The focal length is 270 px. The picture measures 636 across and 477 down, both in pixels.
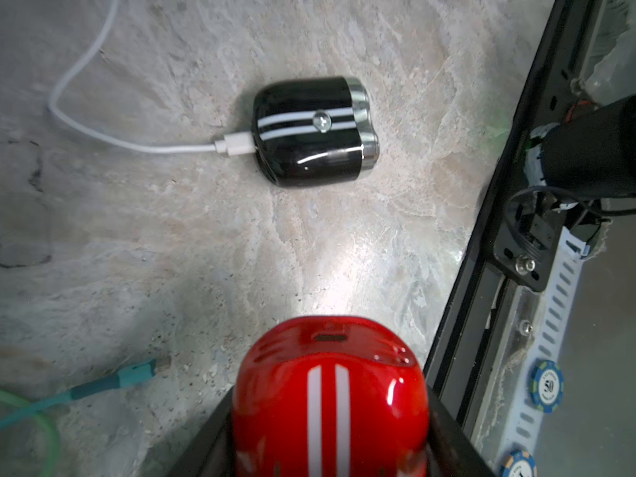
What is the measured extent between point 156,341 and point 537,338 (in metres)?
0.28

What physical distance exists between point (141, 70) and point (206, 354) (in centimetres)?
14.8

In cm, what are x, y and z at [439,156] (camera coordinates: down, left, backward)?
(-6.0, -9.6, -20.6)

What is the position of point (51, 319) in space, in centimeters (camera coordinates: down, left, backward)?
(3.5, 12.4, -13.0)

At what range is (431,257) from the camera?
19.6cm

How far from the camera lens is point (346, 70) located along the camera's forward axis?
188 millimetres

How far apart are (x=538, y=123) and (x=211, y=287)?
292mm

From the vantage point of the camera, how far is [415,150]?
0.20 meters

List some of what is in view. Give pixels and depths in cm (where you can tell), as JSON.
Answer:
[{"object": "glossy red striped electric shaver", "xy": [324, 372], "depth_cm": 6.5}, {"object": "white cable", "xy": [168, 148]}, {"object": "black striped shaver", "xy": [309, 132], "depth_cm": 14.3}]

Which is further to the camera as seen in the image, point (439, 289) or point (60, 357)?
point (439, 289)

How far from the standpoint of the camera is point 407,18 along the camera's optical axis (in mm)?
208

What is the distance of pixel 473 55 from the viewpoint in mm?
227

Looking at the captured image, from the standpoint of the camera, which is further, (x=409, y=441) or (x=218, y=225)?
(x=218, y=225)

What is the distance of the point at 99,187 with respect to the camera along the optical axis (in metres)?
0.14

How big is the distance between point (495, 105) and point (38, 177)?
1.033ft

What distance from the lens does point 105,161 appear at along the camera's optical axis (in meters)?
0.14

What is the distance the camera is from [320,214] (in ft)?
0.57

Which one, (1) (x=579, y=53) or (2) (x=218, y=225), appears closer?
(2) (x=218, y=225)
